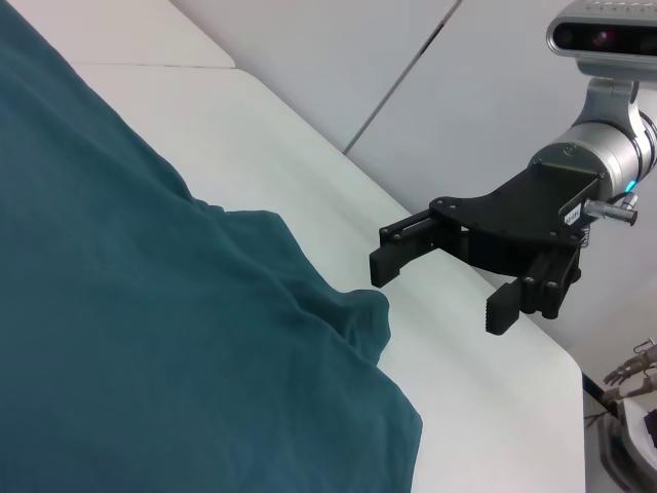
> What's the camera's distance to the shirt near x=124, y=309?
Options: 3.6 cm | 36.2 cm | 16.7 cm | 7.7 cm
36.2 cm
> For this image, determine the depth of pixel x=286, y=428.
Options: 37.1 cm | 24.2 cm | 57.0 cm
37.1 cm
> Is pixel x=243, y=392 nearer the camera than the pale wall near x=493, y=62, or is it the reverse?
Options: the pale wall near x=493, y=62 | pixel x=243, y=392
pixel x=243, y=392
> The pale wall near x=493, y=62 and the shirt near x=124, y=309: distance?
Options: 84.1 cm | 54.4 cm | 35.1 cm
54.4 cm
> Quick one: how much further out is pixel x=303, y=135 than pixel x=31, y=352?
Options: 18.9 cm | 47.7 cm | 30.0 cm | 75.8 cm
47.7 cm
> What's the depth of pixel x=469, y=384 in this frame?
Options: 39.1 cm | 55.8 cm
55.8 cm
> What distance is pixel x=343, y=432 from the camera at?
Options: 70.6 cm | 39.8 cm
39.8 cm
